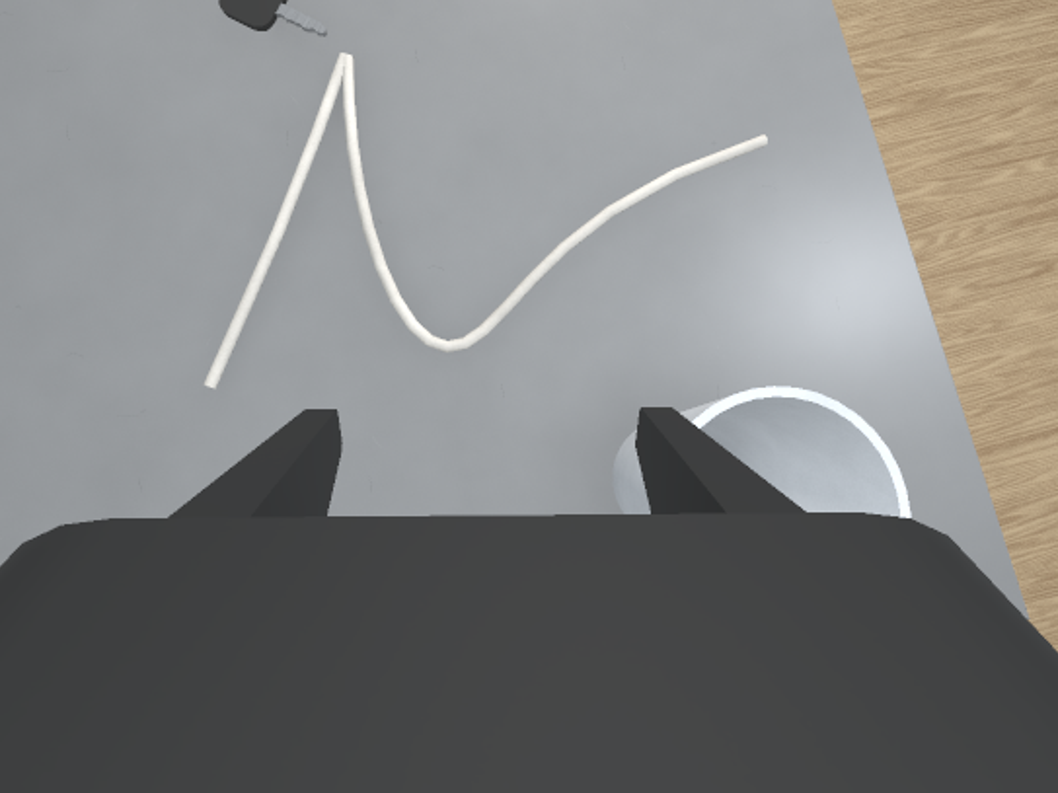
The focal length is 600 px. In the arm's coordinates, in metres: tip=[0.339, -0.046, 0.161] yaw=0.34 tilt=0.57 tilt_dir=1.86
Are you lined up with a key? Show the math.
Key: at (262, 0)
Going straight down, the gripper lands at: (479, 418)
Error right in the picture ≈ -0.100 m
Error up in the picture ≈ 0.191 m
Picture right, in the arm's axes = (cos(yaw), sin(yaw)) = (cos(0.34), sin(0.34)) = (0.943, 0.333)
Picture up, in the arm's axes = (-sin(yaw), cos(yaw)) = (-0.333, 0.943)
Move = error right × picture right + error up × picture up = -0.100 × (0.943, 0.333) + 0.191 × (-0.333, 0.943) = (-0.158, 0.147) m
Target = tip + move = (0.339, -0.046) + (-0.158, 0.147) = (0.181, 0.101) m
Distance to move = √((-0.158)² + 0.147²) = 0.216 m
Lined up (within 0.02 m)? 0.216 ≥ 0.02, so no
